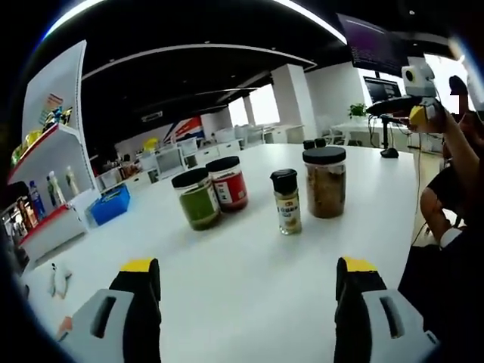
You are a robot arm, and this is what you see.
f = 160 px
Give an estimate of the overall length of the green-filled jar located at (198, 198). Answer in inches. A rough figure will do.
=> roughly 5 inches
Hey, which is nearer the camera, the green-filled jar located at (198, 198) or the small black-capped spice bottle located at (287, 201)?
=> the small black-capped spice bottle
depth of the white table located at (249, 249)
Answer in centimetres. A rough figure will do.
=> roughly 25 centimetres
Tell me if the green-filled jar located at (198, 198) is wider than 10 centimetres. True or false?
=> false
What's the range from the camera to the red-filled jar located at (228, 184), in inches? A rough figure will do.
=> roughly 14 inches
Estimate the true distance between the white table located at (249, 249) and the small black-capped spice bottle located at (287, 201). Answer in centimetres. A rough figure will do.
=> roughly 10 centimetres
